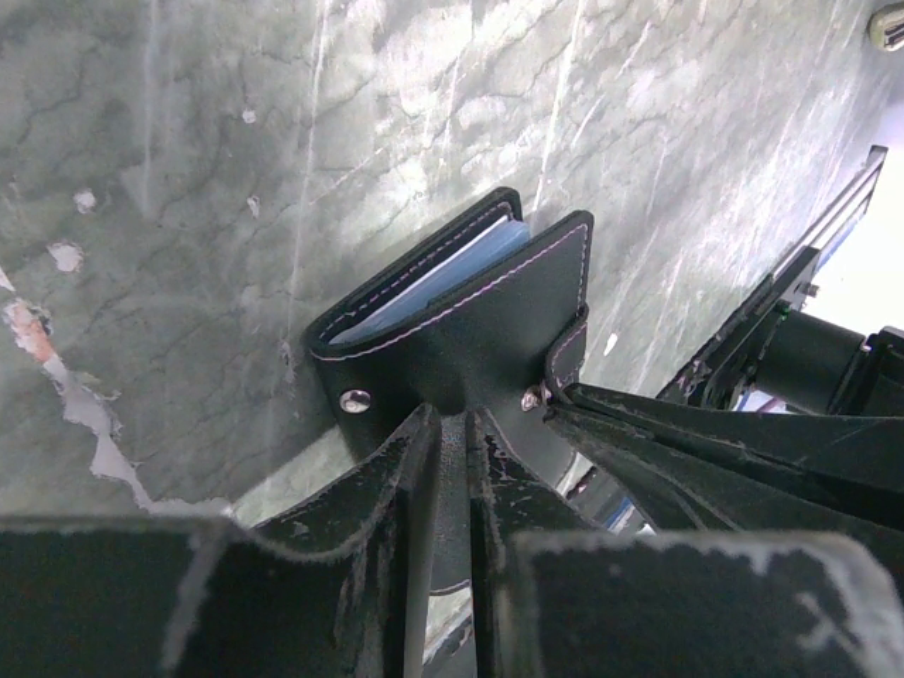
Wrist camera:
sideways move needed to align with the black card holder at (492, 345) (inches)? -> 0.4 in right
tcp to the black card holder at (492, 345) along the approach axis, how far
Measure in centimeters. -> roughly 1.5 cm
